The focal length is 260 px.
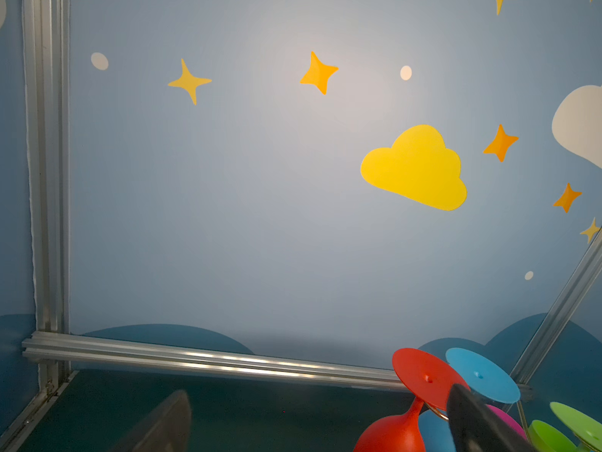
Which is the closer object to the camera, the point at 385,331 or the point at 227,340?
the point at 227,340

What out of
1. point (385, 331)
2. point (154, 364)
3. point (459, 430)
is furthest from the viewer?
point (385, 331)

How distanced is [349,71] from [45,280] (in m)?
0.614

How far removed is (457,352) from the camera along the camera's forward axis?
0.287m

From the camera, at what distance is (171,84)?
0.430 m

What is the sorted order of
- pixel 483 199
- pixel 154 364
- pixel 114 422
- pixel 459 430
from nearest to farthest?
1. pixel 459 430
2. pixel 114 422
3. pixel 154 364
4. pixel 483 199

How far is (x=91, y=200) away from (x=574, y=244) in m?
1.081

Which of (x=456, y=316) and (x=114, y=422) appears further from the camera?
(x=456, y=316)

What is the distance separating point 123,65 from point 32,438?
1.757 feet

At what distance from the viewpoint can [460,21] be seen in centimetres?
45.6

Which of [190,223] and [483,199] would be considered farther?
[483,199]

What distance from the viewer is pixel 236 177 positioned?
47.8 cm

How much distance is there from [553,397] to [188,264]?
1.013 metres

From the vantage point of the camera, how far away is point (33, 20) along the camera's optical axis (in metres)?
0.376

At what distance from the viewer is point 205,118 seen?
447 millimetres

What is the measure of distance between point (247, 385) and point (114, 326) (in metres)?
0.294

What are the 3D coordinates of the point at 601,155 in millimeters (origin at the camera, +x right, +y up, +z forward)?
(687, 151, 565)

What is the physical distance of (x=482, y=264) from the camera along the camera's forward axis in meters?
0.605

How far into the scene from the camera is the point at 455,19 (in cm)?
45.4

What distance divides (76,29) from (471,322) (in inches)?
37.40

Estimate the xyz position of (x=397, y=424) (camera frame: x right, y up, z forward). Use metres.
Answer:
(0.101, -0.194, 0.245)

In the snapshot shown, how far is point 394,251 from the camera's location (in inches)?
22.12

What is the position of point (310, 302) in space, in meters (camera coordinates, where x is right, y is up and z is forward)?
(0.023, -0.164, 0.568)
